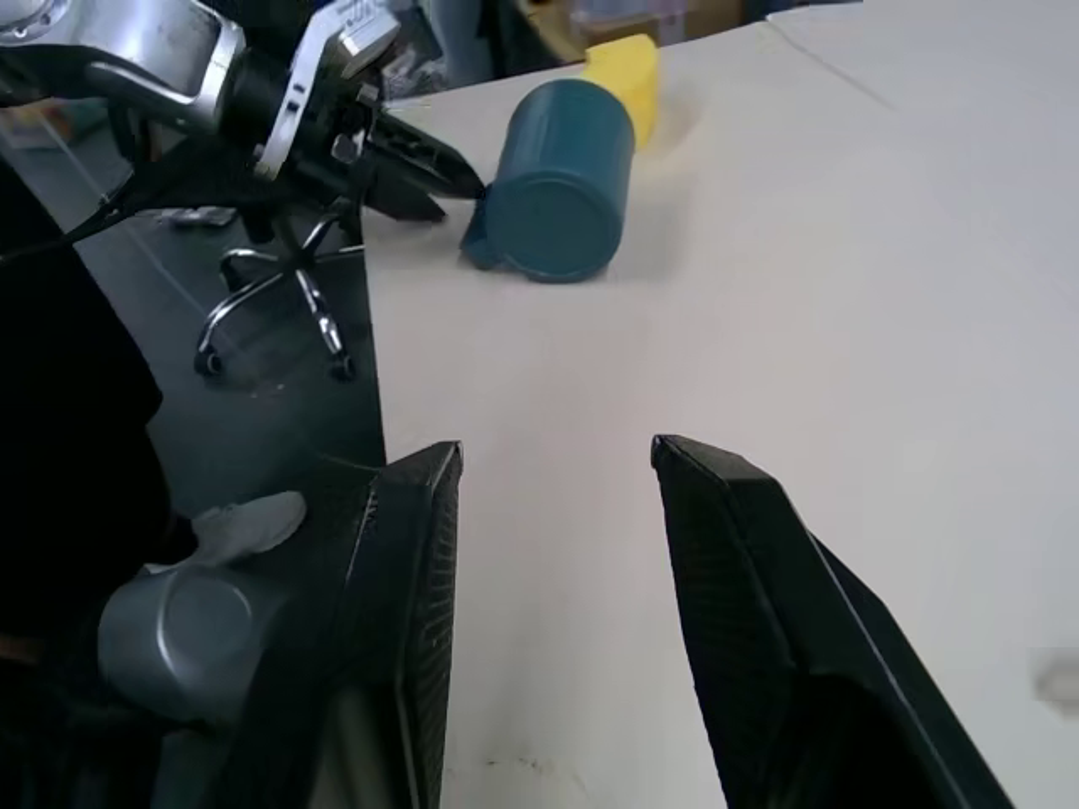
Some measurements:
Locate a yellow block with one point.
x=626, y=69
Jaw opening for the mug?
71 mm.
